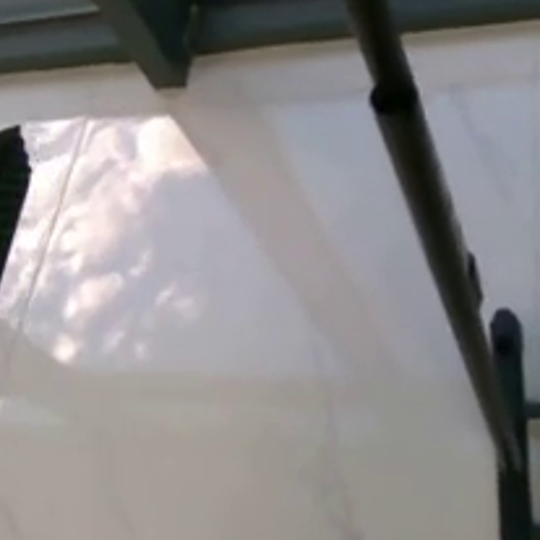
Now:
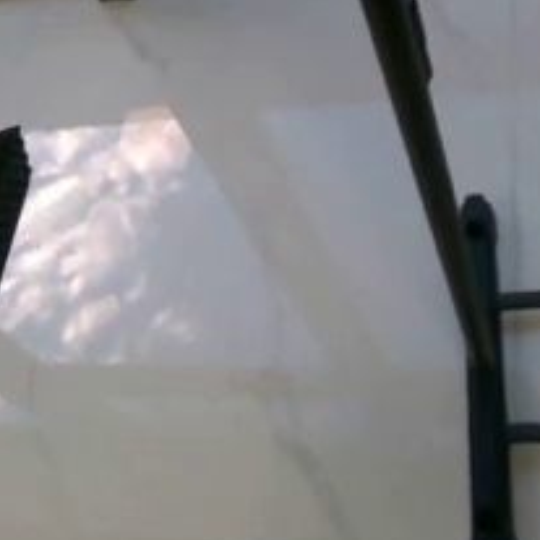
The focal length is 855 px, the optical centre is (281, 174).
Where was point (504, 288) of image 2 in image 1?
[530, 398]
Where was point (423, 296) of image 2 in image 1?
[459, 399]
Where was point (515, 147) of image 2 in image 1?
[539, 260]
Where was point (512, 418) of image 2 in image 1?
[537, 519]
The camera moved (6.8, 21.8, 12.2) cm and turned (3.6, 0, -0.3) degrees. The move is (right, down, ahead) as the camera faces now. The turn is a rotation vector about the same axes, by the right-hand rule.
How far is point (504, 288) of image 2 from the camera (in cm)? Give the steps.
Match in image 1: (530, 398)
Lens distortion: small
Without the rotation = (530, 398) rotated by (-3.6, 0, 0.3) degrees = (533, 458)
Disparity in y = 458 - 288 = 170 px
Pixels from centre = 458 - 174 = 284 px
Depth = (focal length · move down - pixels from centre · move ahead) / disparity = (855 · 21.8 - 284 · 12.2) / 170 = (18639 - 3464.8) / 170 = 15174.2 / 170 = 89.3 cm
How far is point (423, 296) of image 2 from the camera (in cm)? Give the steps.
Match in image 1: (459, 399)
Lens distortion: small
Without the rotation = (459, 399) rotated by (-3.6, 0, 0.3) degrees = (461, 458)
Disparity in y = 458 - 296 = 162 px
Pixels from centre = 458 - 174 = 284 px
Depth = (focal length · move down - pixels from centre · move ahead) / disparity = (855 · 21.8 - 284 · 12.2) / 162 = (18639 - 3464.8) / 162 = 15174.2 / 162 = 93.7 cm
